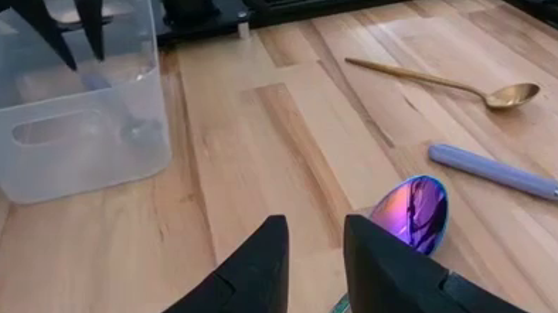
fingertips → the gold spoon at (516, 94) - 13.2 inches
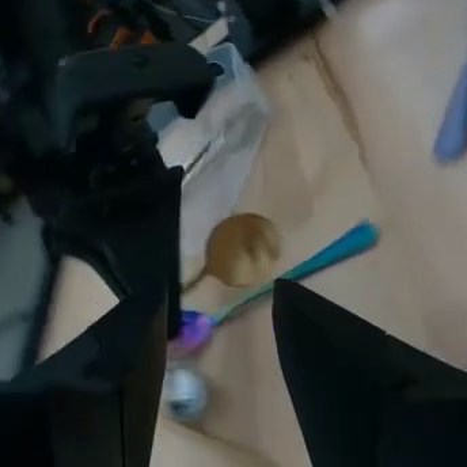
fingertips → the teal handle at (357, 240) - 8.3 inches
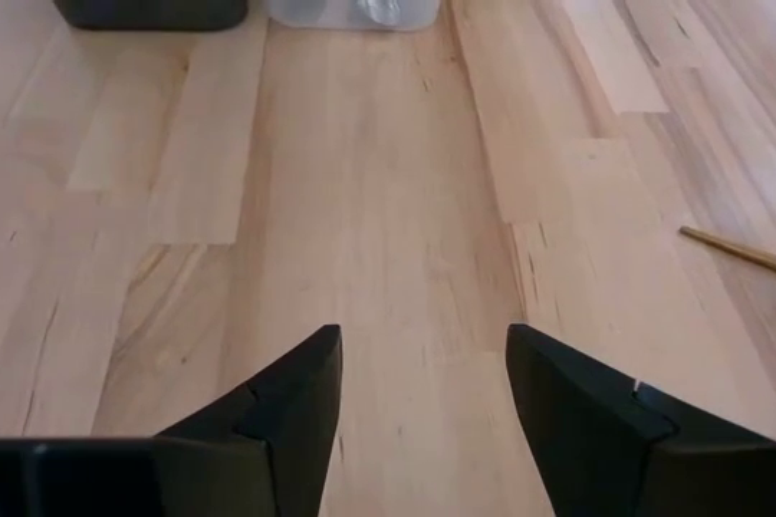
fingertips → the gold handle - 9.7 inches
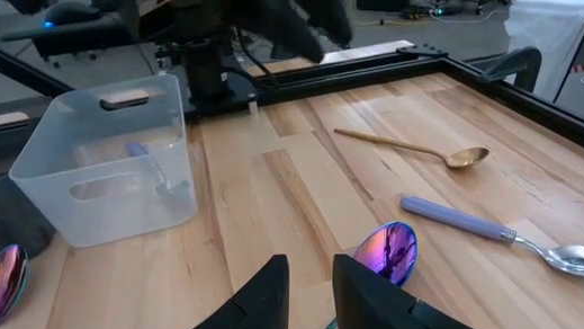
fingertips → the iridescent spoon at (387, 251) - 6.4 inches
